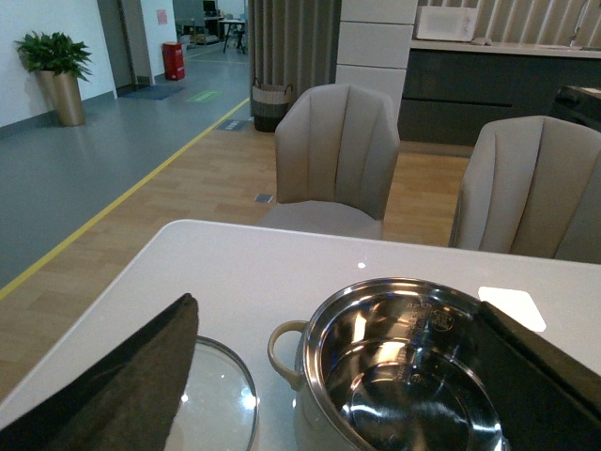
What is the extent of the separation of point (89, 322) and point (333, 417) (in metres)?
0.437

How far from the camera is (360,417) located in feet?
1.347

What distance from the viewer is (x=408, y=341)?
0.451m

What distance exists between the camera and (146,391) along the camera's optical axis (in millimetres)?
73

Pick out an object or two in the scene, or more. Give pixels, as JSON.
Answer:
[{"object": "glass lid", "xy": [218, 405]}]

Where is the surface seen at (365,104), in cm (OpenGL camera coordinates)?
(24.4, 46.5, -137.8)

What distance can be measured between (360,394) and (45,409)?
0.417m

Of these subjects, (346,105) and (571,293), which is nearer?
(571,293)

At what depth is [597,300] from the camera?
0.664 m

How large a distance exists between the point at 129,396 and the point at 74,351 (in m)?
0.552

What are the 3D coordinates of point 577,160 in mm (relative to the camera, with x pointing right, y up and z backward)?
(799, 204, -1068)

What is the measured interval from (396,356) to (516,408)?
1.293 ft

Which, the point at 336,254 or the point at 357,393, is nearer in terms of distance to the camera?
the point at 357,393

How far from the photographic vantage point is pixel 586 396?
6.7 cm

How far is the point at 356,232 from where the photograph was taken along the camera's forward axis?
1391 mm

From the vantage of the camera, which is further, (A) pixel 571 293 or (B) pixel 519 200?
(B) pixel 519 200

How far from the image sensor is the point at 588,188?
41.95 inches

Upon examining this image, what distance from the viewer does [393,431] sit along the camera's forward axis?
40.1 cm
